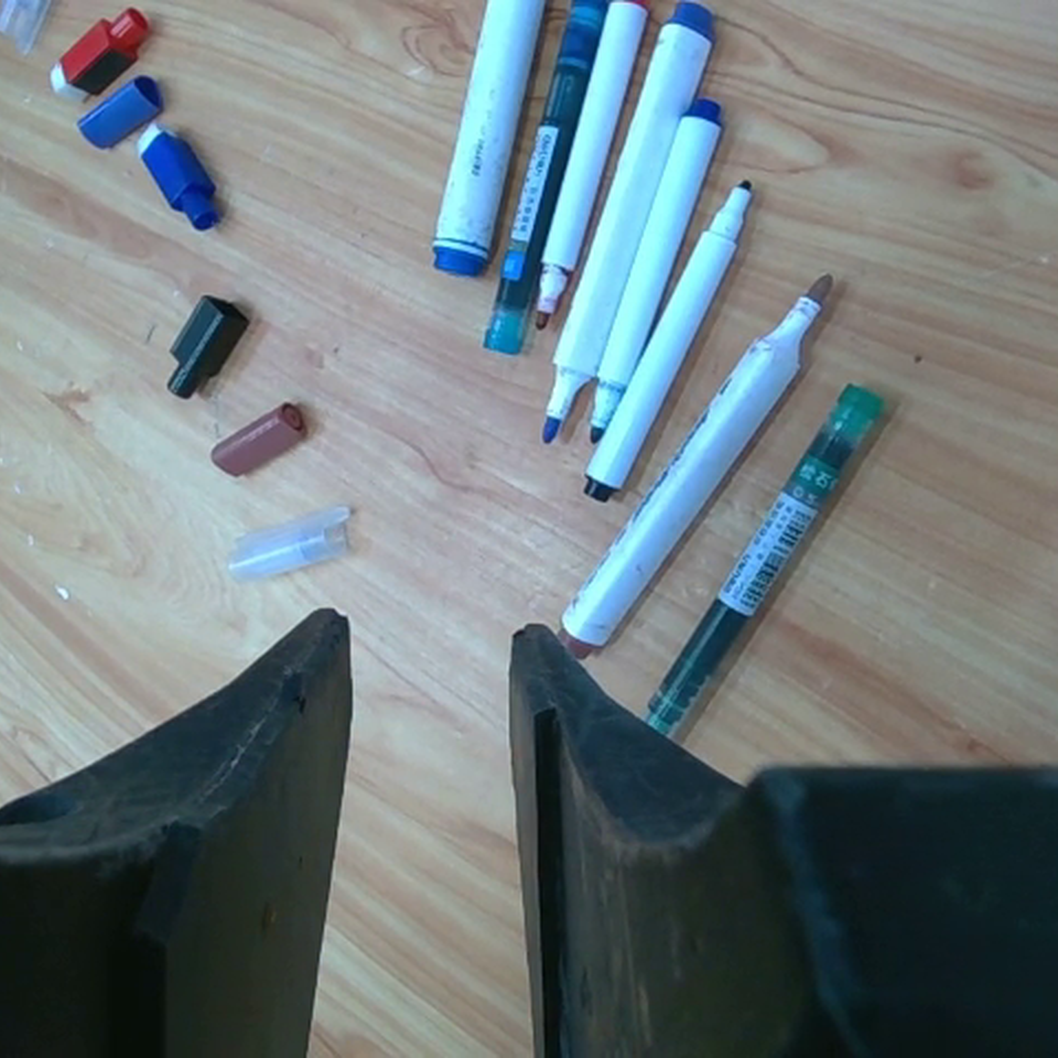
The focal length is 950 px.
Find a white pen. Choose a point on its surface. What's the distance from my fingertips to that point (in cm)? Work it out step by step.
Where the fingertips would meet: pixel (426, 638), depth ≈ 14.9 cm
White pen: pixel (684, 309), depth ≈ 23.1 cm
Forward = object depth − fingertip depth = 23.1 − 14.9 = 8.2 cm
Right of the fingertips ≈ 6.0 cm
Down from the fingertips ≈ -7.0 cm
Straight-line distance = √(forward² + right² + down²) = √(8.2² + 6.0² + (-7.0)²) = 12.3 cm
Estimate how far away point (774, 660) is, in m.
0.23
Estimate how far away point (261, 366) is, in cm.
30.4
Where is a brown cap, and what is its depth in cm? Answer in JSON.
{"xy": [270, 435], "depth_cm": 29.3}
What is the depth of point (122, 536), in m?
0.34
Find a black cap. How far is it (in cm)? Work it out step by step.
Location: (217, 320)
Opposite edges: (174, 394), (230, 302)
Span in pixels = √((230 − 174)² + (394 − 302)²) = 108 px
True span ≈ 3.5 cm
Distance from the camera = focal length × true span / span in pixels = 950 × 3.5 / 108 = 30.8 cm
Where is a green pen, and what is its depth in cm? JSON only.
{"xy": [860, 406], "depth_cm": 21.3}
